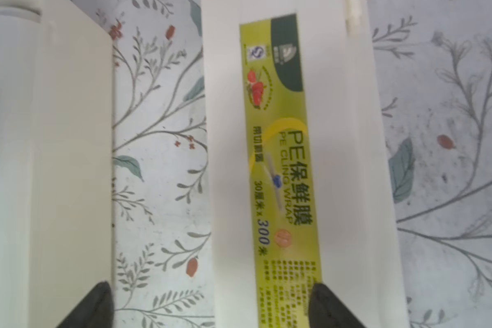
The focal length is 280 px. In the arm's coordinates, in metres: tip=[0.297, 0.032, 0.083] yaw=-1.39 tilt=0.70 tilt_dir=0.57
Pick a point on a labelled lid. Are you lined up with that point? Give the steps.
Labelled lid: pixel (344, 159)
Where the gripper would land if it went straight down: (237, 271)
Offset right in the image ≈ 0.052 m
Offset up in the image ≈ 0.050 m
Image right, in the arm's axes = (cos(yaw), sin(yaw)) = (cos(-1.39), sin(-1.39)) = (0.180, -0.984)
Image up, in the arm's axes = (-sin(yaw), cos(yaw)) = (0.984, 0.180)
Move = offset right × image right + offset up × image up = 0.052 × (0.180, -0.984) + 0.050 × (0.984, 0.180) = (0.059, -0.042) m
Goal = tip + move = (0.297, 0.032) + (0.059, -0.042) = (0.356, -0.010) m
Length of the move = √(0.059² + (-0.042)²) = 0.072 m
Lined up (within 0.02 m)? 0.072 ≥ 0.02, so no
